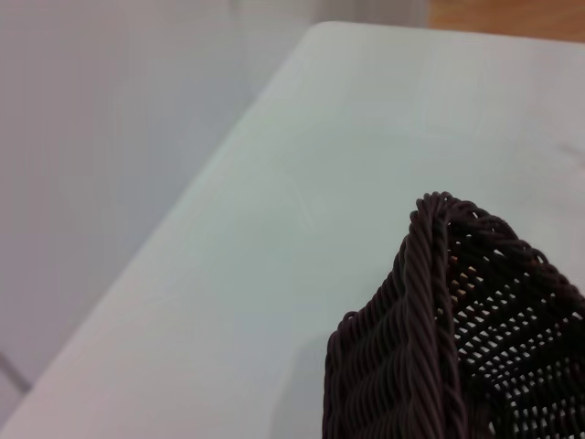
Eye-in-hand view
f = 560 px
Of the table at (275, 230) and the spot at (442, 103), is the latter farther from the camera? (Y/N)
Y
What depth does the camera see the spot at (50, 355) at (m)? Digits only.
0.457
Say the depth of the spot at (254, 127). (Unit: m) Digits only.
0.641
Is the spot at (483, 161) in excess of 0.4 m from the lens? (Y/N)
Y
In terms of distance from the camera, does the spot at (443, 102) exceed the spot at (55, 389)? (Y/N)
Y
distance camera the spot at (205, 240)
(Unit: m) Digits only.
0.532
